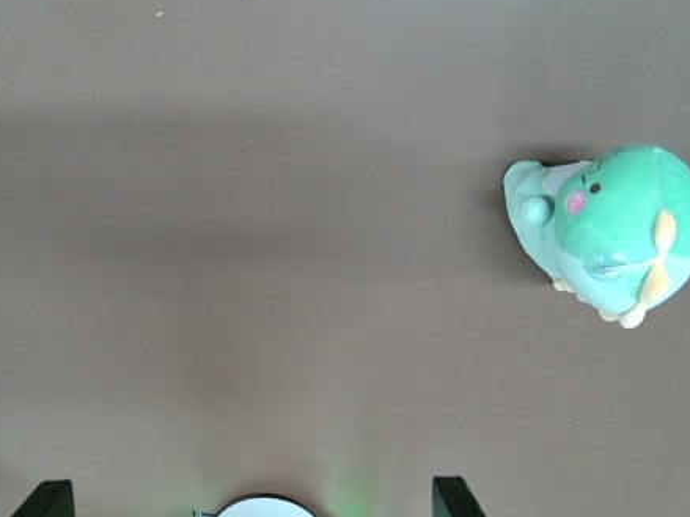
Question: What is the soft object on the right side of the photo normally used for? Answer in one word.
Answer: Play

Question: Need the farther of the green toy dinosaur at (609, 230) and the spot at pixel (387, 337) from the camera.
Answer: The spot at pixel (387, 337)

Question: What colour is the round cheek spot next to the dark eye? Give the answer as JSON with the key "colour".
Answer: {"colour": "pink"}

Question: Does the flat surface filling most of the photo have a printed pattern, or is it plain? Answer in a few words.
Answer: Plain, no printed pattern

